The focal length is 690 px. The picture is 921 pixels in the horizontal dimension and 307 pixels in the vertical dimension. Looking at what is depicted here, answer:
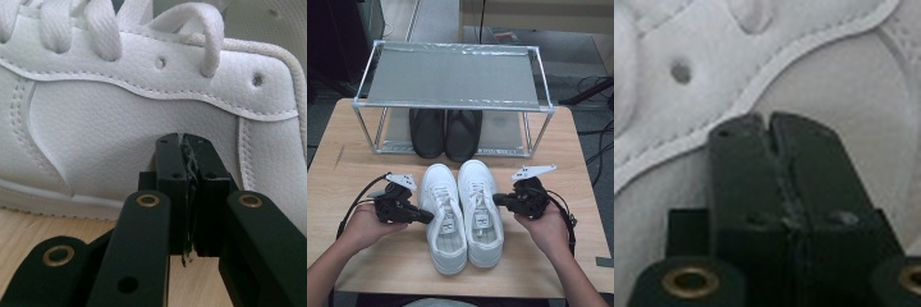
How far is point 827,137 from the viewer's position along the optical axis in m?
0.10

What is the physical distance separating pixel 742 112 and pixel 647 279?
0.04 metres

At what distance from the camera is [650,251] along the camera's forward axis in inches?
3.66

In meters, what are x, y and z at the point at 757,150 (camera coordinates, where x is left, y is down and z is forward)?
(0.001, 0.000, 0.094)

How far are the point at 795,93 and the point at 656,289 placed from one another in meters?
0.05

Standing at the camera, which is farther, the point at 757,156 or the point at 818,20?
the point at 818,20

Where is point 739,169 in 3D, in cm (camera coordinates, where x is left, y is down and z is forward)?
(0.4, 0.2, 8.9)

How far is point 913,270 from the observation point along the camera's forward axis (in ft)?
0.24

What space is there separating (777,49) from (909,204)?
1.51 inches

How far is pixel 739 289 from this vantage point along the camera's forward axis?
0.07m

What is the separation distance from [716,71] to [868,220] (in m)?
0.04

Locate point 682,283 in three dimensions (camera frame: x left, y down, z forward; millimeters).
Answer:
(9, 14, 73)

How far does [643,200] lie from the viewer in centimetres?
9.3

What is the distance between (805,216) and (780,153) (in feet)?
0.06

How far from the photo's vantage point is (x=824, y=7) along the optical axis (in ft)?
0.38

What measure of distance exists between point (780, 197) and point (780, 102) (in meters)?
0.03

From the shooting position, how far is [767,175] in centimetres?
8.9

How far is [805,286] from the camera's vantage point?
0.08 metres

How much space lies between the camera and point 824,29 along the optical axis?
11.4 centimetres
